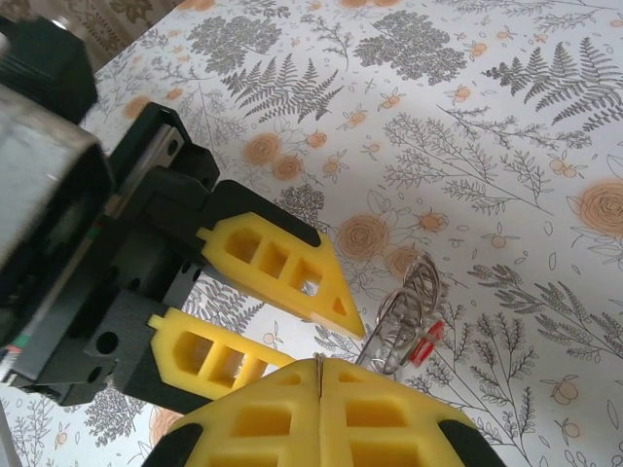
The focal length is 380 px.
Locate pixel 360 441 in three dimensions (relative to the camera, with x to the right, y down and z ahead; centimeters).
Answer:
(0.7, 3.2, 5.8)

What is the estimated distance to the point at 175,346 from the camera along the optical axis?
0.113m

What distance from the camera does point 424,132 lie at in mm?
330

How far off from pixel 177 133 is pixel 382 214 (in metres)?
0.195

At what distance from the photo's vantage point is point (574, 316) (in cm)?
23.0

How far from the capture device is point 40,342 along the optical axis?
0.104 metres

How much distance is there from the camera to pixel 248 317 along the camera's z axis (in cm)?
29.4

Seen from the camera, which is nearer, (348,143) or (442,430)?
(442,430)

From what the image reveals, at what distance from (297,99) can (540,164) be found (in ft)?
0.777

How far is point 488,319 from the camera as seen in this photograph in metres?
0.244

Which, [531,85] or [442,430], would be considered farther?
[531,85]

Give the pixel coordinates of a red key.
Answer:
(428, 344)

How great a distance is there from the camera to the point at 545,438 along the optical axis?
20.7 centimetres

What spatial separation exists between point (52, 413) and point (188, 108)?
1.089ft

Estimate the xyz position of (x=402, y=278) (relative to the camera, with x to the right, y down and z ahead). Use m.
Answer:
(0.063, 0.033, 0.273)

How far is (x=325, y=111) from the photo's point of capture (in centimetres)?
37.8

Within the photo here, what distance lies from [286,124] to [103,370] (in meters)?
0.305

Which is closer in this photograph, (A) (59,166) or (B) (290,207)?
(A) (59,166)
